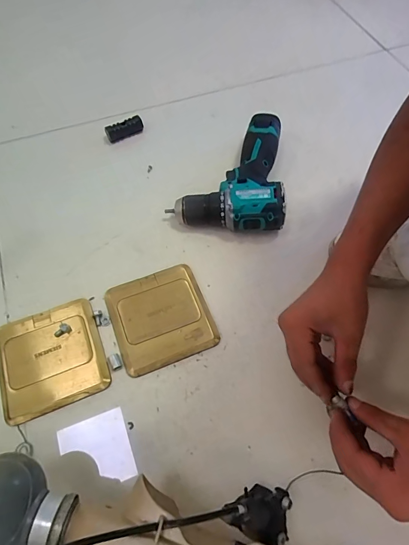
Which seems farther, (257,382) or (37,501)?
(257,382)

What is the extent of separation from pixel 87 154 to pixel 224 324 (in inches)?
14.39

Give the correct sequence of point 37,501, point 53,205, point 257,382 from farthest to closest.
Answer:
point 53,205
point 257,382
point 37,501

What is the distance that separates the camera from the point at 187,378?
39.6 centimetres

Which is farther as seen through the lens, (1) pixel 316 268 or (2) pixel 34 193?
(2) pixel 34 193

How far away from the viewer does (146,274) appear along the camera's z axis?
457 mm

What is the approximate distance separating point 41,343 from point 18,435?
9.9cm

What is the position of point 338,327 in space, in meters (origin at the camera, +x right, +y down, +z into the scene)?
(0.127, 0.052, 0.321)

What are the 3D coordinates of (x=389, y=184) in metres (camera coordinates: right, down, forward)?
(0.188, -0.090, 0.346)

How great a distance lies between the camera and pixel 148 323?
1.373 ft

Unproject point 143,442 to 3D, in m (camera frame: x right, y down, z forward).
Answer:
(-0.065, 0.182, 0.364)

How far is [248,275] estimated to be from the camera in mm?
462

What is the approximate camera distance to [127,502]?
0.27 m

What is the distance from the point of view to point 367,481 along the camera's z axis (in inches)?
10.88

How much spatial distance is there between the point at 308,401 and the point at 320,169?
1.202 feet

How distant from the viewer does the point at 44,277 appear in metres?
0.45

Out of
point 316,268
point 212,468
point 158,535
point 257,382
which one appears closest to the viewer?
point 158,535

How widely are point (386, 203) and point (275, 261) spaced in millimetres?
164

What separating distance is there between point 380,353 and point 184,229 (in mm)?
302

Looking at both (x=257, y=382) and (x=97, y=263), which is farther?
(x=97, y=263)

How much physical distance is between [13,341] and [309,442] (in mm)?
359

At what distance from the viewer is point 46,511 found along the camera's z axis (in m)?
0.26

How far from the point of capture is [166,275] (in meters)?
0.45
